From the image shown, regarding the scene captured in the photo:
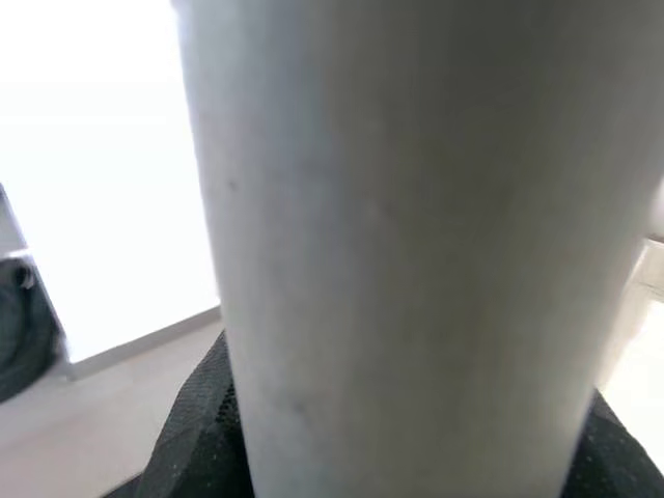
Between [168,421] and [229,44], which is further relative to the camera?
[168,421]

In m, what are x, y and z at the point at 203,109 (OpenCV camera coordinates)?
(-0.015, -0.016, 0.051)

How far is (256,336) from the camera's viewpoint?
0.197 ft

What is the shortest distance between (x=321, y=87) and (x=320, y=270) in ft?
0.069

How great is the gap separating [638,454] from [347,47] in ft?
0.231

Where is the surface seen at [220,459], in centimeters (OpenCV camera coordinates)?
(-1.7, 3.2, 6.2)

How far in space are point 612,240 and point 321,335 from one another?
1.55 inches

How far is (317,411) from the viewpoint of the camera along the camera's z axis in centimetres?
6.1

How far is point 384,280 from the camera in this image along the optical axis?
5.0 cm

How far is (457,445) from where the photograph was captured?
6.2cm

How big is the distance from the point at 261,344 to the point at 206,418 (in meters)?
0.016

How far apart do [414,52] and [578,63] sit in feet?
0.056

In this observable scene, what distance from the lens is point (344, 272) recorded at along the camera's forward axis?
0.051 metres

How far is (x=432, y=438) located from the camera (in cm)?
6.1

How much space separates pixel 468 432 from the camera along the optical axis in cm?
6.1

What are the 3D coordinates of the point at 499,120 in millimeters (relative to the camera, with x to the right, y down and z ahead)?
(17, -13, 43)

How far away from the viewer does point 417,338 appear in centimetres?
5.3

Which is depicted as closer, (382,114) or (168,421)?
(382,114)

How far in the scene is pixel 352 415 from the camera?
0.197 ft

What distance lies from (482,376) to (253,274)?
0.034 meters
